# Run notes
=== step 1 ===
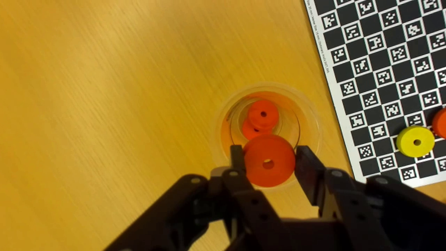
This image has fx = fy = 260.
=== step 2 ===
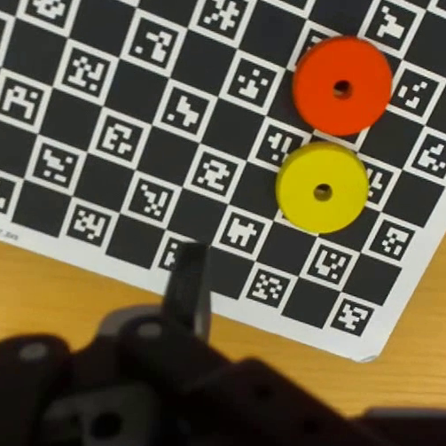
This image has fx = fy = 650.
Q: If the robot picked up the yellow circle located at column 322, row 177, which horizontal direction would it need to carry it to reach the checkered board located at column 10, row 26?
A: left
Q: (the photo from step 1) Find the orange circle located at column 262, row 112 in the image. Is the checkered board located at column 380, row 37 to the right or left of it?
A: right
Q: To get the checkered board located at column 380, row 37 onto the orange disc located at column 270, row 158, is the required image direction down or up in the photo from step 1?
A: down
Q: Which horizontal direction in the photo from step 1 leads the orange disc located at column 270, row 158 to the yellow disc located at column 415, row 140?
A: right
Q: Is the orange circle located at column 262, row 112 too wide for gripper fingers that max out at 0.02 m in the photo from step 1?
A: yes
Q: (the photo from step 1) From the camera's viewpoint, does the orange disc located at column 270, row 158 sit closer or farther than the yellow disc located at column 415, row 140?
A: closer
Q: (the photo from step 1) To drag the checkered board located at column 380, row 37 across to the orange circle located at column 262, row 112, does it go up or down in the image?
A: down
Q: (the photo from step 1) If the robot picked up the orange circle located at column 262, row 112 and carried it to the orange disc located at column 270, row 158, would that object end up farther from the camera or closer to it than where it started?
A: closer
